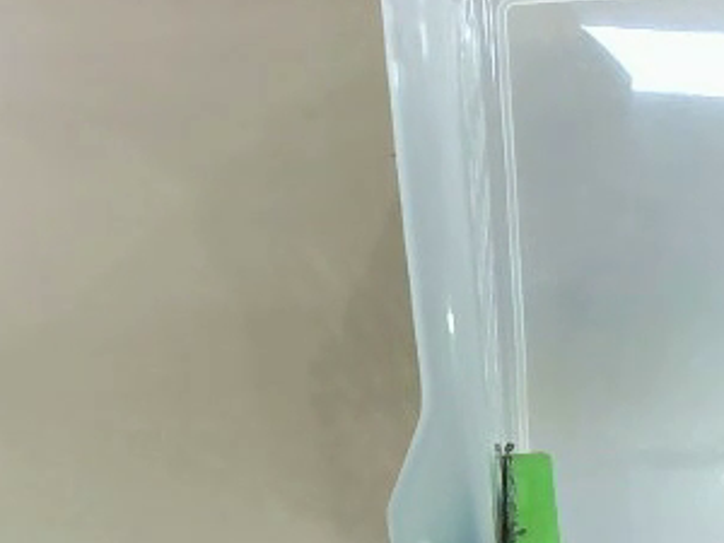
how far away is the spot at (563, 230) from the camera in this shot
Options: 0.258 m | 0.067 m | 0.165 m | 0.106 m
0.165 m
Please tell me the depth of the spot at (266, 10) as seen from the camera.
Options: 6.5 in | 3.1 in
6.5 in
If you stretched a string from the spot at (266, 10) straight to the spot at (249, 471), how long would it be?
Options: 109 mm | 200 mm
109 mm
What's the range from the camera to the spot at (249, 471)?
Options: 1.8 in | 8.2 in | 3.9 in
8.2 in
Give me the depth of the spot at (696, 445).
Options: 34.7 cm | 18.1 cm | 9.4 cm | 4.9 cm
18.1 cm
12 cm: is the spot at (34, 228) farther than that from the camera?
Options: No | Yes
Yes
